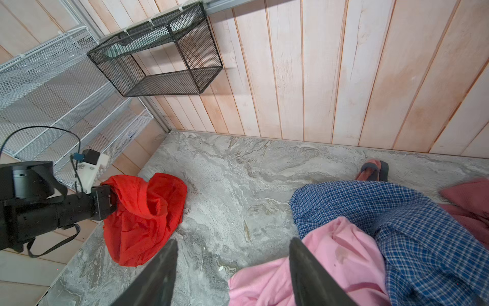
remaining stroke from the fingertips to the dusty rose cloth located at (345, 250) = 3.3 inches
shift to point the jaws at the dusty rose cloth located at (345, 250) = 5.9 inches to the right, 4.9 inches down
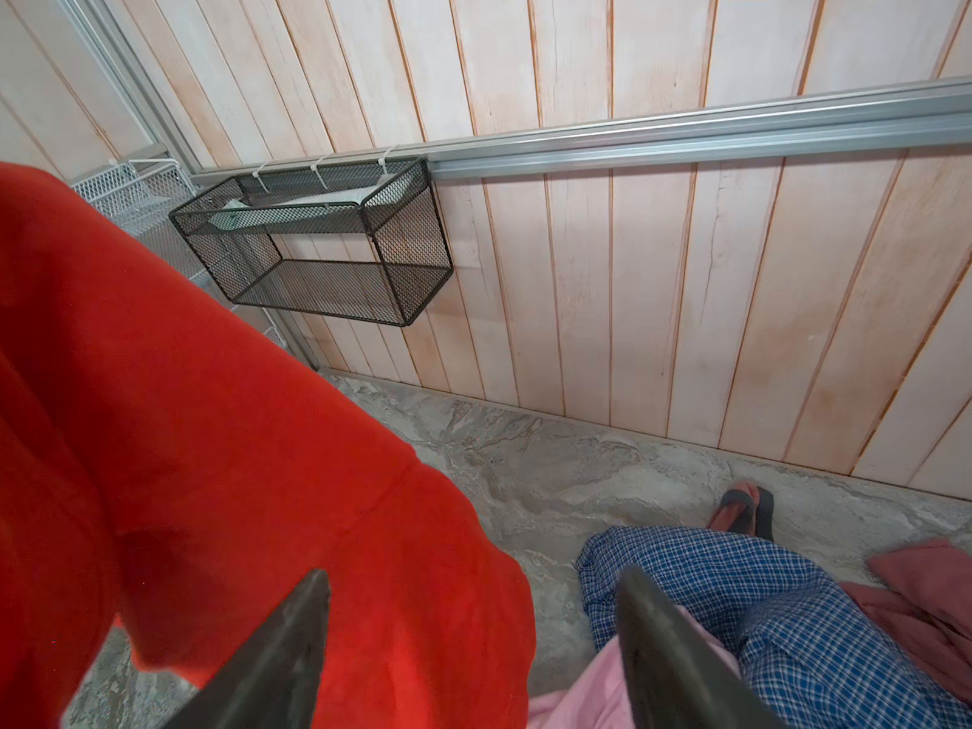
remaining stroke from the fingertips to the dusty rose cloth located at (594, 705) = 4.3 inches
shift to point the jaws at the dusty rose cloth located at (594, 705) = 3.9 inches to the right, 11.3 inches down
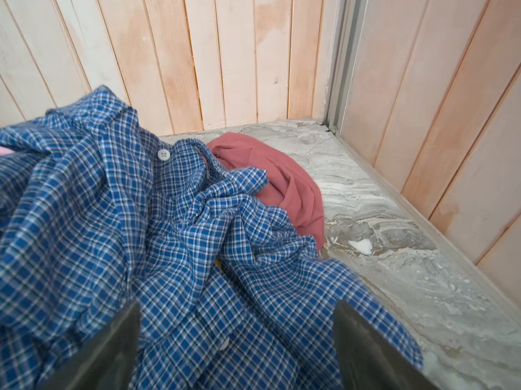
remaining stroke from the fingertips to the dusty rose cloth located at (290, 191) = 5.9 inches
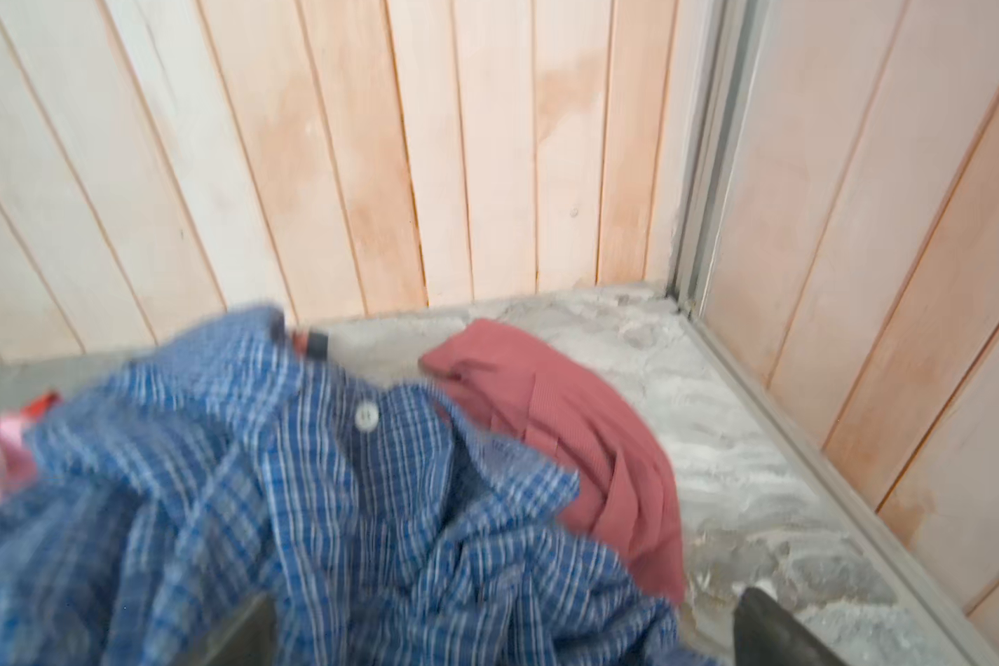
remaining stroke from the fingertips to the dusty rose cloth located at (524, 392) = 8.3 inches
